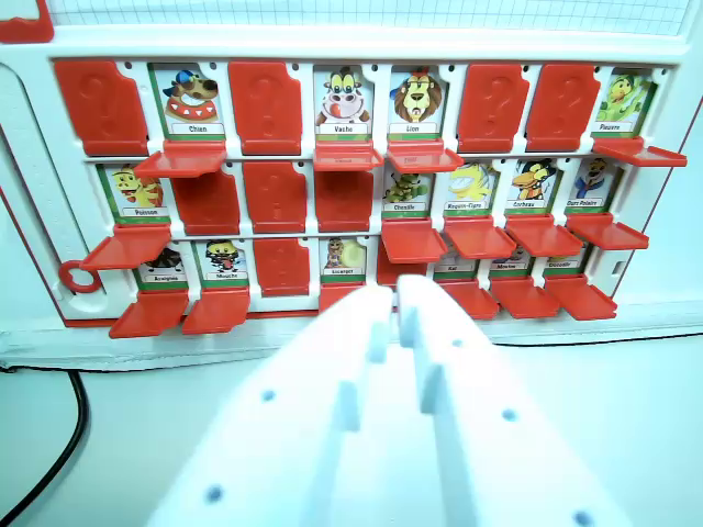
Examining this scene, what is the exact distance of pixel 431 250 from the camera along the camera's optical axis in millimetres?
173

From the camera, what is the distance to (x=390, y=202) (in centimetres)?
19.3

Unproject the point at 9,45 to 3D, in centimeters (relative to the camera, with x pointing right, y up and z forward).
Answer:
(-12.7, 7.5, 13.7)

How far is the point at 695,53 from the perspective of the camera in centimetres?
15.8

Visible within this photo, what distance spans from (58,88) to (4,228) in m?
0.09

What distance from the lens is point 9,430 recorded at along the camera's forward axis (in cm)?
20.9

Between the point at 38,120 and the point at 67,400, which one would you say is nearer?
the point at 38,120

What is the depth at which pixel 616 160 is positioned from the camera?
0.19m

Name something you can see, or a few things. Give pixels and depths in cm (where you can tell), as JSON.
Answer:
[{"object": "black cable", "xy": [79, 424]}, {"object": "Poisson card", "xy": [137, 192], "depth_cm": 18.0}, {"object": "red ring", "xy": [76, 277]}, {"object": "white game board", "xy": [361, 46], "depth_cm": 14.8}, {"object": "Chenille card", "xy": [405, 189], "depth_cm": 19.0}]

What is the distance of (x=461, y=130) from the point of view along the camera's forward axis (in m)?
0.17

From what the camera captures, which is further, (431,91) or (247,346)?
(247,346)

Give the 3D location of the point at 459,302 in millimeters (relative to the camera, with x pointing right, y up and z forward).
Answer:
(57, -29, 204)

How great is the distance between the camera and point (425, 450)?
23.5cm

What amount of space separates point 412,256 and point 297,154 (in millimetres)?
68

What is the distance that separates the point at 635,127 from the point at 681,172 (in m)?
0.04

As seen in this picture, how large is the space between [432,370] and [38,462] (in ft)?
0.82

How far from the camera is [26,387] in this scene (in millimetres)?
217

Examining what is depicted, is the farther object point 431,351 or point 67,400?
point 67,400
